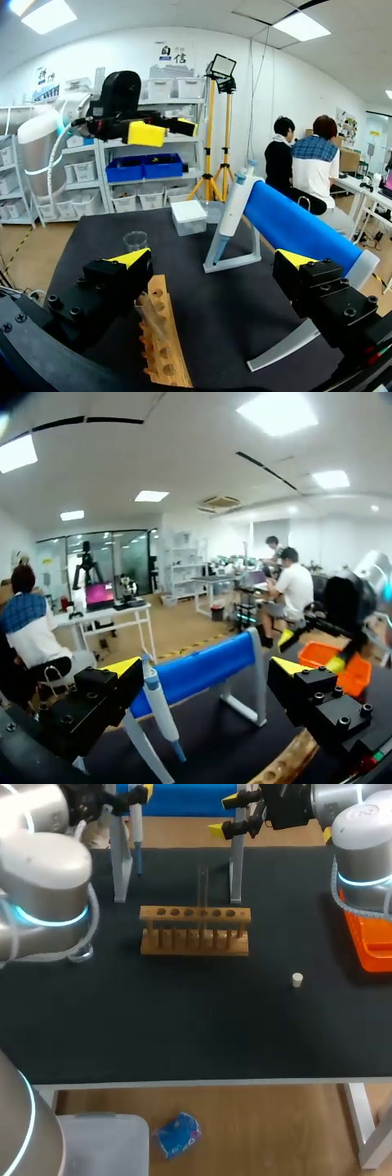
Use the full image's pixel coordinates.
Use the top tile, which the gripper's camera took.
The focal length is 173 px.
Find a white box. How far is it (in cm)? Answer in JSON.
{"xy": [188, 217], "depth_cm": 55.4}
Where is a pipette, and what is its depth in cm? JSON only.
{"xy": [231, 209], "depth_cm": 29.8}
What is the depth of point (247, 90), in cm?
225.2
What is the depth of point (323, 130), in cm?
101.5
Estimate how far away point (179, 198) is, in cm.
212.4
